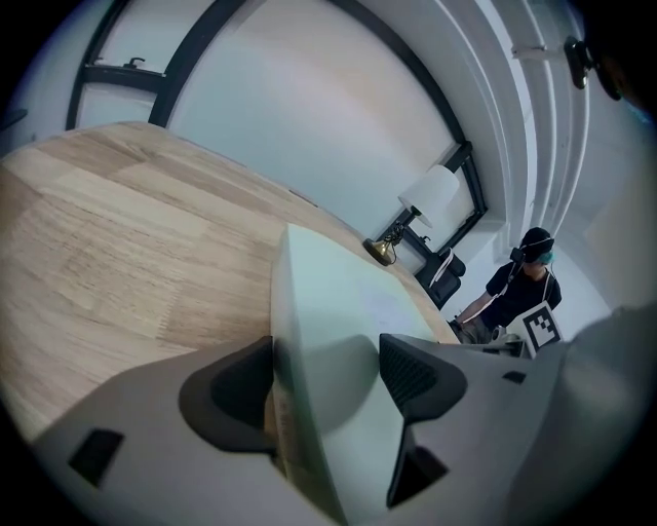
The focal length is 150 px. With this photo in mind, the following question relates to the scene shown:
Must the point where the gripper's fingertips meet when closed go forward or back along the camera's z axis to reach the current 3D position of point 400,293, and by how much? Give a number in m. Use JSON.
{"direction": "forward", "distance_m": 0.073}

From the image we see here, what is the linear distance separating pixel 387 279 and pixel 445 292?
1629 mm

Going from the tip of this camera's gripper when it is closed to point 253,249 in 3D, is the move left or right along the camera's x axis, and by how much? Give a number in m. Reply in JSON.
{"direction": "left", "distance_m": 0.106}

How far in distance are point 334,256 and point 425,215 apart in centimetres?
40.9

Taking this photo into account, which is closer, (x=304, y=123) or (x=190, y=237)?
(x=190, y=237)

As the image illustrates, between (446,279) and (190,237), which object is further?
(446,279)

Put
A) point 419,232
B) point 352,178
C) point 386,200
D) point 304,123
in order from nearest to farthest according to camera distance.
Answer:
1. point 304,123
2. point 352,178
3. point 386,200
4. point 419,232

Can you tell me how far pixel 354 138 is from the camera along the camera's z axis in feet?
2.329

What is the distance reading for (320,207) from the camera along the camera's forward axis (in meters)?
0.582

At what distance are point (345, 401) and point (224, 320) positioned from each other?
0.346 ft

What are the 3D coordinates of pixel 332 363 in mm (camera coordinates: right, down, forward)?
(2, 55, 77)

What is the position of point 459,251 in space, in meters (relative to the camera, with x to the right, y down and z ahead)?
(1.414, -0.135, 1.392)

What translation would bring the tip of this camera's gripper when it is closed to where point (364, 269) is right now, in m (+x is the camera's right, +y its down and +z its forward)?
(0.029, -0.047, 0.048)

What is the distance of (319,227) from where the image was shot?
0.399m

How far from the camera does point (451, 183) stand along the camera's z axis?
1.184ft

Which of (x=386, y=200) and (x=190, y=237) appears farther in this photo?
(x=386, y=200)

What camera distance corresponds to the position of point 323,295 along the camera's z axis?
0.103 metres

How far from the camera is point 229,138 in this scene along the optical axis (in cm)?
56.8

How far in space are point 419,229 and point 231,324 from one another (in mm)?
1501

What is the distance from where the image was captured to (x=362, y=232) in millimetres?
1154

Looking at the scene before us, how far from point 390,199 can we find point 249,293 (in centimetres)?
112.5

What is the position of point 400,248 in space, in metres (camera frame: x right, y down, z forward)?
(0.658, -0.142, 1.342)

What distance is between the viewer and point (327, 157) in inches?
29.83

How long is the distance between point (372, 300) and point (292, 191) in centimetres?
48.8

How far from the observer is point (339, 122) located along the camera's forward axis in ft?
2.109

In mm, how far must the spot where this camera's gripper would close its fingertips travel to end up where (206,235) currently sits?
176

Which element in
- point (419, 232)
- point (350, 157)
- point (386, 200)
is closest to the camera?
point (350, 157)
